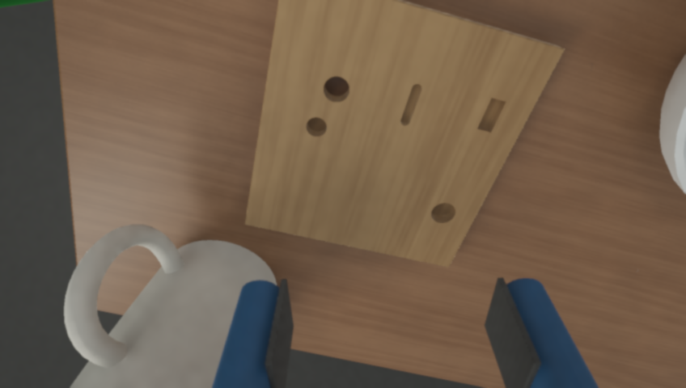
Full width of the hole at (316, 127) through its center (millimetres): 9 millimeters
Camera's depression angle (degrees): 59 degrees
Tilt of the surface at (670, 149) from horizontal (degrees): 81 degrees
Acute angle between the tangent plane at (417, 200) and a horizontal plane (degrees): 0 degrees
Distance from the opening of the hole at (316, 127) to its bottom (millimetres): 6 millimeters
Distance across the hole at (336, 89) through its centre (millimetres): 11 millimeters
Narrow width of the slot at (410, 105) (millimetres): 4 millimeters
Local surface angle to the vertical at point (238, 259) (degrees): 6 degrees
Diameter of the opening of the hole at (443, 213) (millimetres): 12 millimeters
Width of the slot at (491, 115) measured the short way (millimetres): 7 millimeters
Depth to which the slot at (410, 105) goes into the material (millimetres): 4 millimeters
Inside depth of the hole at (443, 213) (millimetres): 7 millimeters
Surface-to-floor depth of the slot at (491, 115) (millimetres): 4 millimeters
